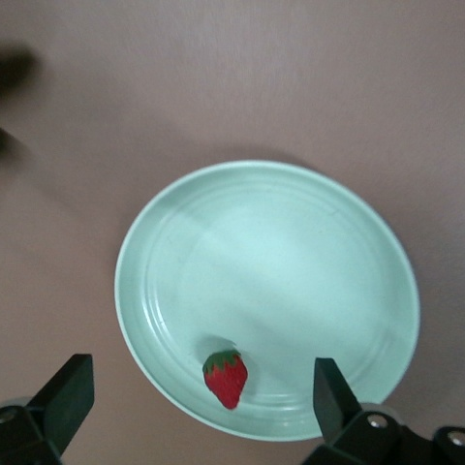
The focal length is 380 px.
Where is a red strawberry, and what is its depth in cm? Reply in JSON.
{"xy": [226, 373], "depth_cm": 26.9}
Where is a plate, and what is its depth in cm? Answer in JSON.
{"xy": [256, 257], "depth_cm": 25.7}
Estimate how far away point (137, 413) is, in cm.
32.7
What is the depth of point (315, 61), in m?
0.219
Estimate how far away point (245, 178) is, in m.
0.235
